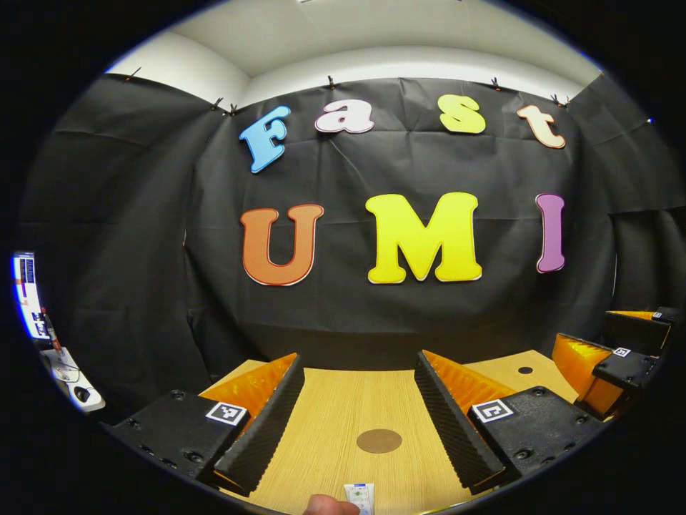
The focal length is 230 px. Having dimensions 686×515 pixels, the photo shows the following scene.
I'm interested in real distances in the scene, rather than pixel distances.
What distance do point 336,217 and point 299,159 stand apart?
11.51 inches

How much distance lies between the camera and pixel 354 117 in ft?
2.30

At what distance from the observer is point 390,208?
638mm

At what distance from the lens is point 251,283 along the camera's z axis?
69.1 cm

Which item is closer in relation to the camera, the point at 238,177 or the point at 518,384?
the point at 518,384

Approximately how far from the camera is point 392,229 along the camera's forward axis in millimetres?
633

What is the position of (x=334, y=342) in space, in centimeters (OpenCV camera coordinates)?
(-2.8, 28.4, 62.9)

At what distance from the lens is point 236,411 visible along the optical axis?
64mm

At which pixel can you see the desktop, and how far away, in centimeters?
[336, 408], 42.7 centimeters

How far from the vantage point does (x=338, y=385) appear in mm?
534

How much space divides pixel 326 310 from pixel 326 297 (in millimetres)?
45

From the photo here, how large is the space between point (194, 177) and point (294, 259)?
601 millimetres

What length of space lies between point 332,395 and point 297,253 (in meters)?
0.47

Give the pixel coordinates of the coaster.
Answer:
(379, 440)

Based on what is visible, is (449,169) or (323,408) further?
(449,169)

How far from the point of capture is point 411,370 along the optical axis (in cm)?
58.8

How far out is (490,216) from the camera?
60.2cm

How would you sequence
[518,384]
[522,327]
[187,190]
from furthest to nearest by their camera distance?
[187,190], [522,327], [518,384]

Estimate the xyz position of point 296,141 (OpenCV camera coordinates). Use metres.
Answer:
(-0.180, -0.479, 0.732)
